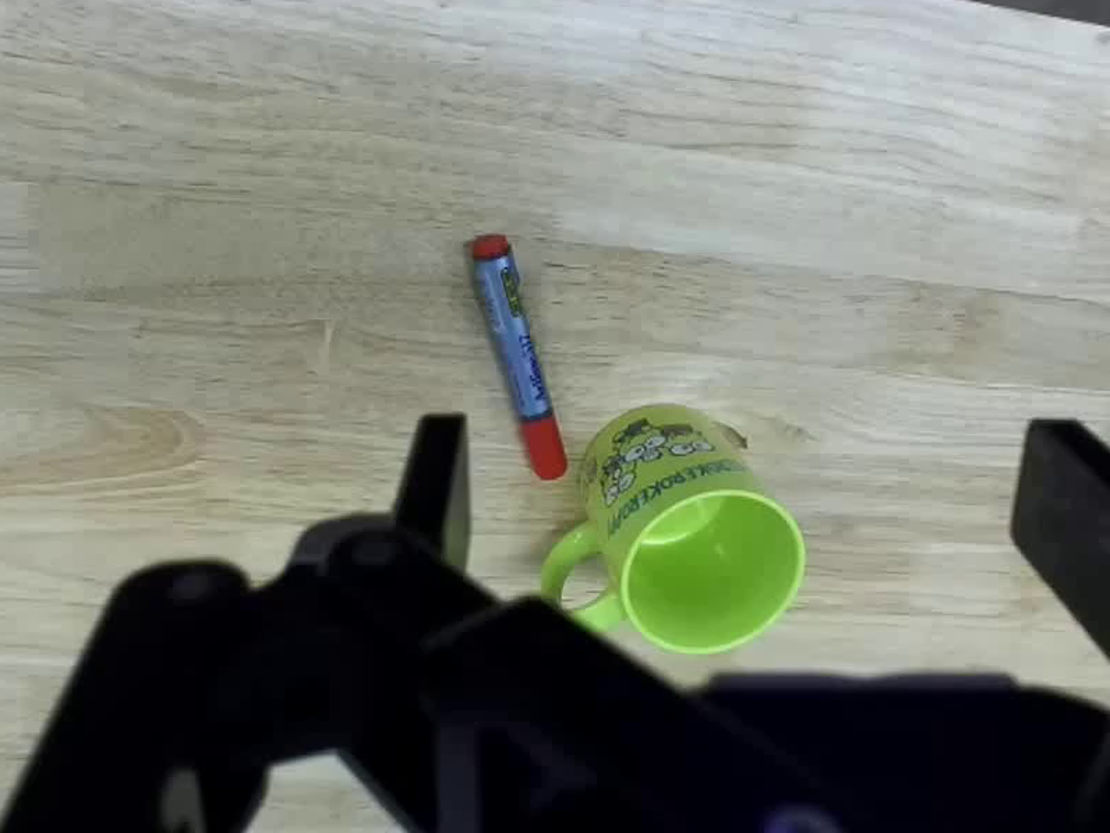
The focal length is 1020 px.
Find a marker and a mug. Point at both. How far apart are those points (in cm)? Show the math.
Marker: at (516, 349), depth ≈ 48.5 cm
Mug: at (711, 567), depth ≈ 50.9 cm
Difference across the image ≈ 14.5 cm
Depth difference = 50.9 - 48.5 = 2.4 cm
Total distance = √(difference across the image² + depth difference²) = √(14.5² + 2.4²) = 14.7 cm
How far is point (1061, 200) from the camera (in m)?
0.535
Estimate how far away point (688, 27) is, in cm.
46.7
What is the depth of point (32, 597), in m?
0.502
